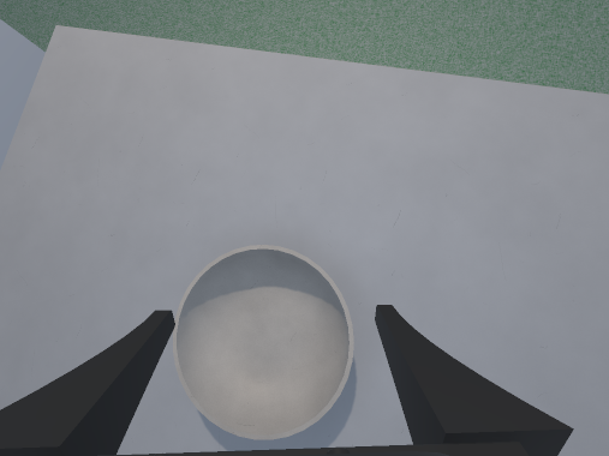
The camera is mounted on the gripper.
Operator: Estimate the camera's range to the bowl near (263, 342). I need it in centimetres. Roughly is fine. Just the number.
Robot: 21
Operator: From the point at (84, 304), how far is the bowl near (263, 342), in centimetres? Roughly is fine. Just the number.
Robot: 17
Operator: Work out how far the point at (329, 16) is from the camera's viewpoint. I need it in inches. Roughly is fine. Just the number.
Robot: 38
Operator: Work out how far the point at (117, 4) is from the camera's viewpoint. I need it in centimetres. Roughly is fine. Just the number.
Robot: 110
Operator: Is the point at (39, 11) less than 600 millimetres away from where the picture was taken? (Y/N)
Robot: N
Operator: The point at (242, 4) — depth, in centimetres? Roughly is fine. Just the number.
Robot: 103
